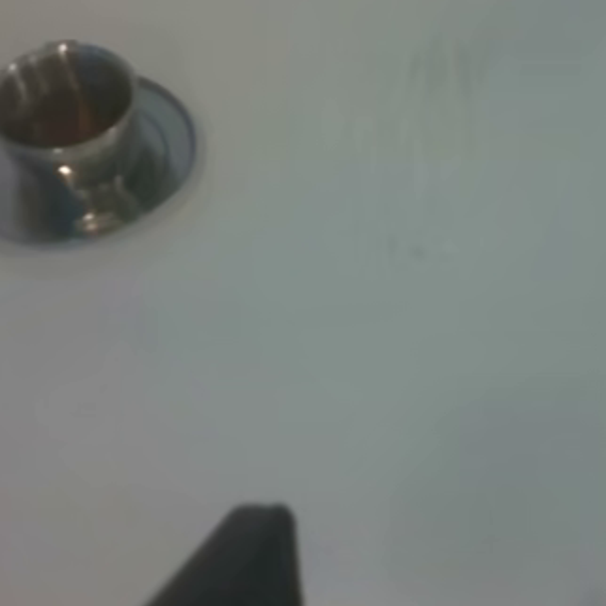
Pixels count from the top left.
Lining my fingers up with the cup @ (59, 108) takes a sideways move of 16 cm to the left.
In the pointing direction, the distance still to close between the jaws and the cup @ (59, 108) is 33 cm.
